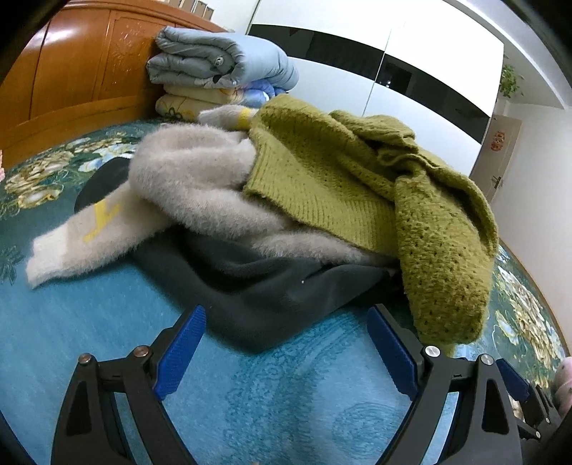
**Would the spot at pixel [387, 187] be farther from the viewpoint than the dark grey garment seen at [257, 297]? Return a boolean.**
True

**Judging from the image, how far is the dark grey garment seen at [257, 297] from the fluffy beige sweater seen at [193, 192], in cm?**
About 8.9 cm, straight-line.

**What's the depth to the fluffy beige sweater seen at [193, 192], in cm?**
That's 14.7 cm.

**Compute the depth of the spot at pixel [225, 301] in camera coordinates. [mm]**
That's 152 mm.

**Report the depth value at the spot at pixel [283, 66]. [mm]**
It's roughly 740 mm from the lens.

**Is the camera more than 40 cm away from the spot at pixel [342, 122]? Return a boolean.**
False

